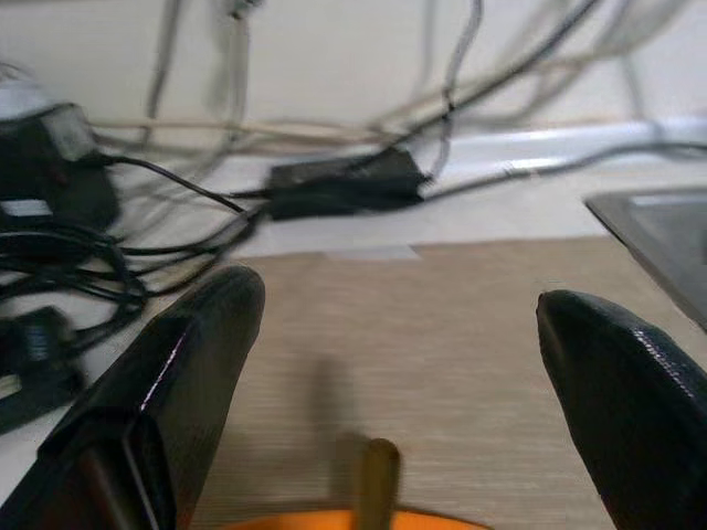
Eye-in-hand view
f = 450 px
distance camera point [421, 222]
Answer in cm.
38.1 cm.
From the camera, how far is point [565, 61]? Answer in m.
0.394 m.
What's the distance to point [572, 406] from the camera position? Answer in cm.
8.5 cm.
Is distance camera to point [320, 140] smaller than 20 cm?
No.
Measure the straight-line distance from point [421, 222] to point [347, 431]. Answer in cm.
20.9 cm.
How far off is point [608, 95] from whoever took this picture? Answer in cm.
41.5 cm.
